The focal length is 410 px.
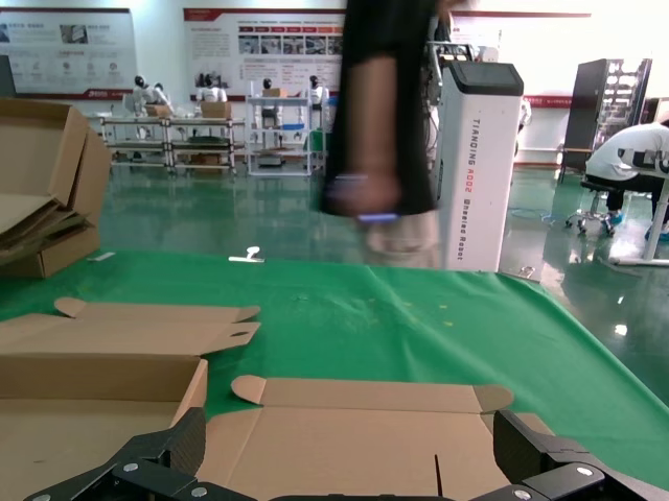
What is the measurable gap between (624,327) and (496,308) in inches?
70.83

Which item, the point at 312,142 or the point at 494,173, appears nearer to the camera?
the point at 494,173

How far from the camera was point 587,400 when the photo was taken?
0.463 m

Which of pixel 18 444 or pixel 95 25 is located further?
pixel 95 25

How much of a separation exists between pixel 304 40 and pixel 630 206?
15.047ft

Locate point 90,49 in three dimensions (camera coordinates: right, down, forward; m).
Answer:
(-3.471, -2.868, 5.708)

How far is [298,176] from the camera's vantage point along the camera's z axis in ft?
18.817

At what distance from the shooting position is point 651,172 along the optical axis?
250.2 cm

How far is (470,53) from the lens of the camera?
1.947 metres

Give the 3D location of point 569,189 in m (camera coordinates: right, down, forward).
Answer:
(2.791, -0.758, 4.875)

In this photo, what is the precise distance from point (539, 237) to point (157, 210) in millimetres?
3449

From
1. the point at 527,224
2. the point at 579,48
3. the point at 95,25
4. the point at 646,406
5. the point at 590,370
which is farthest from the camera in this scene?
the point at 95,25

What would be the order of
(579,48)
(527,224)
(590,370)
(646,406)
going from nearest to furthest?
(646,406)
(590,370)
(527,224)
(579,48)

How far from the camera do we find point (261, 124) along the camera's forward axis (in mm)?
5729

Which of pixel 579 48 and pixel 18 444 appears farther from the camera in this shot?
pixel 579 48

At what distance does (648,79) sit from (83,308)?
18.436 ft

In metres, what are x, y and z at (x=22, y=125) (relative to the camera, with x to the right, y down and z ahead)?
(-0.583, -0.236, 0.751)

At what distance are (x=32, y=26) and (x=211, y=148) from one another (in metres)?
2.987

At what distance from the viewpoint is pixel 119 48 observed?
224.67 inches

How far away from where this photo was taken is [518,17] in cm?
513.7

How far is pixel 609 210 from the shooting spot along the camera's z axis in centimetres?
337.0

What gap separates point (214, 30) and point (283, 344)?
248.97 inches

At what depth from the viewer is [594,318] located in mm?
2086
